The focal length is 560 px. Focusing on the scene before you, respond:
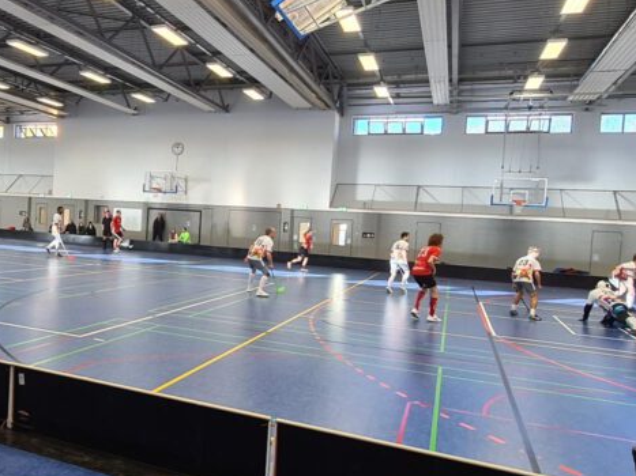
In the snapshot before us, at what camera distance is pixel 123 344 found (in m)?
8.24

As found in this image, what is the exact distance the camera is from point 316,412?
6205mm

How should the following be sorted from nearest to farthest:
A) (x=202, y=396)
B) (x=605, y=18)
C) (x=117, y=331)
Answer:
(x=202, y=396), (x=117, y=331), (x=605, y=18)

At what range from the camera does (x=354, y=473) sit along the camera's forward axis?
402 cm

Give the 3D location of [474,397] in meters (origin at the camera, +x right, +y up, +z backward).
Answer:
(1.79, -1.98, -7.60)

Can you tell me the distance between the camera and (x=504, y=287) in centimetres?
2451

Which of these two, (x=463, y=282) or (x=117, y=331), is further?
(x=463, y=282)

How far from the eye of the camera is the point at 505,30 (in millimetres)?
19730

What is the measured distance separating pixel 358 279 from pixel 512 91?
10.7 m

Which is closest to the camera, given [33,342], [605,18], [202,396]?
[202,396]

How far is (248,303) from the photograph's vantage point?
1363cm

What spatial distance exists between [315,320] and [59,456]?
8.04 metres

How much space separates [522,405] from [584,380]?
2.24 m

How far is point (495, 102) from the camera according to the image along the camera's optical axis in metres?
27.3

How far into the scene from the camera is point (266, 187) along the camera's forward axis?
28129 mm

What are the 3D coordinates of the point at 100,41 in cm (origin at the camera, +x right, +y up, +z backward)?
(-719, 646, -1720)

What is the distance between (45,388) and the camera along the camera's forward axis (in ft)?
15.2

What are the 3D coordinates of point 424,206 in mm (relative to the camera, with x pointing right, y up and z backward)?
(4446, 1492, -27868)

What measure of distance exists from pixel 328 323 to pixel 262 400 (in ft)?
18.7

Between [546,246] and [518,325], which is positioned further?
[546,246]

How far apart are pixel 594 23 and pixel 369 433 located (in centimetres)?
1740

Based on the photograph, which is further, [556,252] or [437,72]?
[556,252]

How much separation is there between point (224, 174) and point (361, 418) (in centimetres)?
2353
